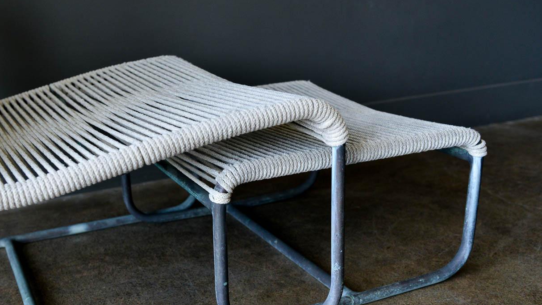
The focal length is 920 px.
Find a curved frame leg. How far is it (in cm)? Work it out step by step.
Position in the image: (349, 294)
Opposite edges: (216, 302), (475, 225)
Span in pixels = √((475 − 216)² + (302 − 225)²) = 270 px
Actual span ≈ 45.0 cm
Depth = focal length × actual span / span in pixels = 920 × 45.0 / 270 = 153.3 cm
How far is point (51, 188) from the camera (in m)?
1.269
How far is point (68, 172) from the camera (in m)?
1.276
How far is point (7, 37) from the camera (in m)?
1.959
